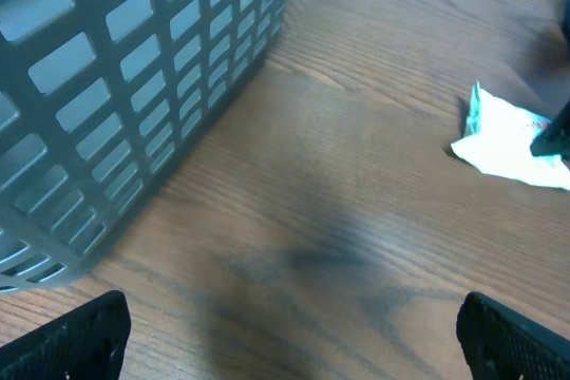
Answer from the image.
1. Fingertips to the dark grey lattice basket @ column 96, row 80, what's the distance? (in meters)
0.133
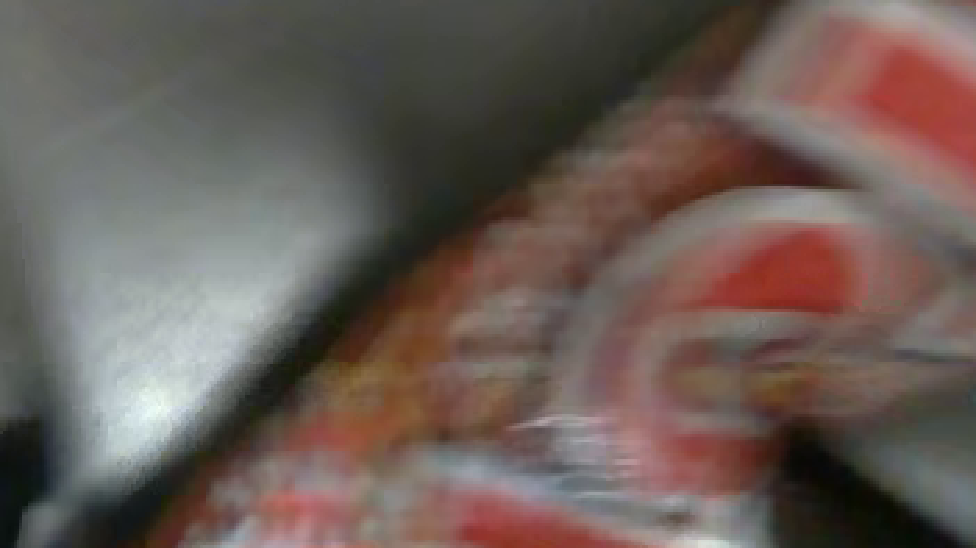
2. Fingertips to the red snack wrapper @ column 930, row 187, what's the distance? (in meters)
0.059
